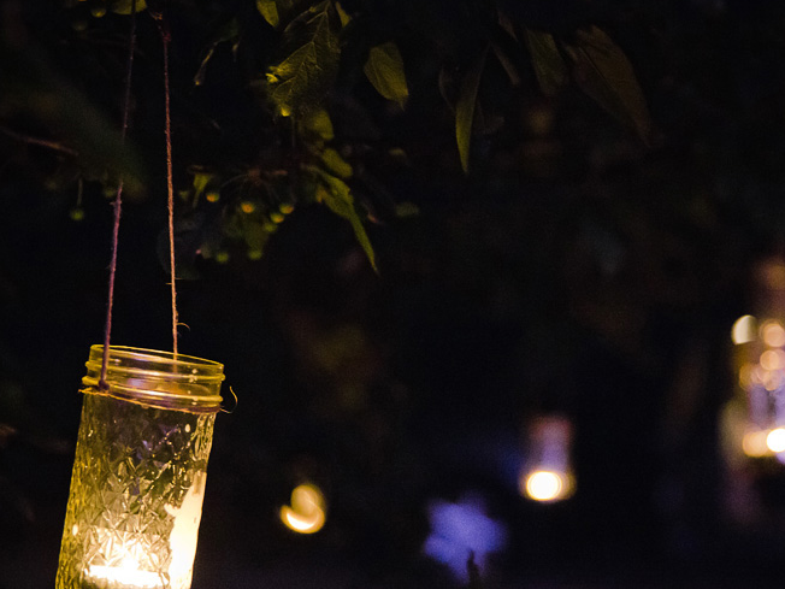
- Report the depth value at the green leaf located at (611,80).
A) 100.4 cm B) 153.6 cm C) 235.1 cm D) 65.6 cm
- D
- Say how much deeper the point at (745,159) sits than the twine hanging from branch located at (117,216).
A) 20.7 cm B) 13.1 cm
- A
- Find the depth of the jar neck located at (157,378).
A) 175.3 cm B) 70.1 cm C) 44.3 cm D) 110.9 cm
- B
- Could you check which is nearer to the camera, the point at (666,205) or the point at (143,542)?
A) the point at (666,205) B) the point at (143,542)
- B
